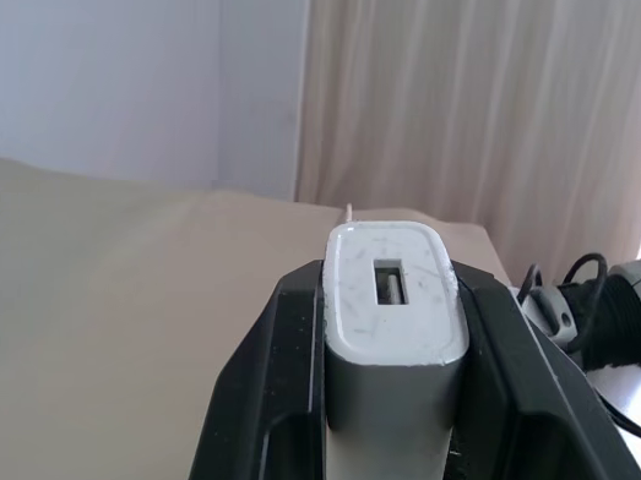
Camera-to-point at <61, 75> range (centimetres)? Answer in JSON.
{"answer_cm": 92.7}
Depth-wise, the point at <68, 0> or the point at <336, 244>: which comes first? Answer in JSON.
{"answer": "point at <336, 244>"}
How far apart are the white charger at <390, 348> and the point at <568, 25> in real space, point to point (centimetres)? Answer in JSON.
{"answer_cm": 161.6}
Looking at this photo, is the white charger at <390, 348> or the point at <568, 25> farther from where the picture was taken? Answer in JSON.
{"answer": "point at <568, 25>"}
